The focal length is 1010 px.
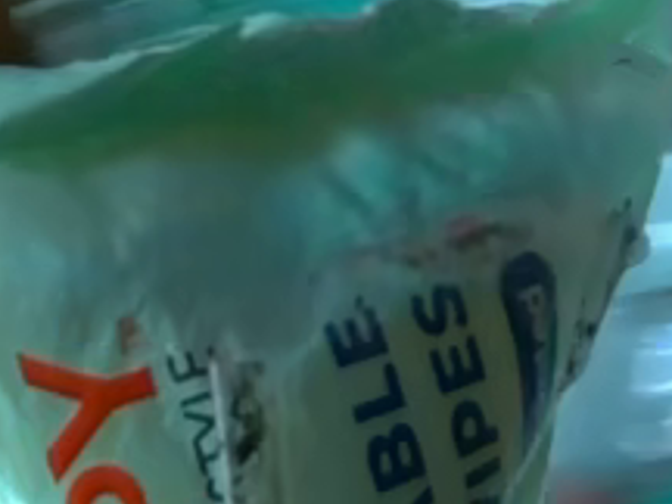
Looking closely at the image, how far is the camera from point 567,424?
179mm

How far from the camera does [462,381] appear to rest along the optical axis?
0.07 metres

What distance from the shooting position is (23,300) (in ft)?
0.23

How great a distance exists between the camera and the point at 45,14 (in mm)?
220

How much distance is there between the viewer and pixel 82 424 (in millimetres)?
66

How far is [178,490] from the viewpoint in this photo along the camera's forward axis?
6.5cm

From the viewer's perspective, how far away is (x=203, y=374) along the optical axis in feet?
0.22

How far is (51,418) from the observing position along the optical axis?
6.6 centimetres
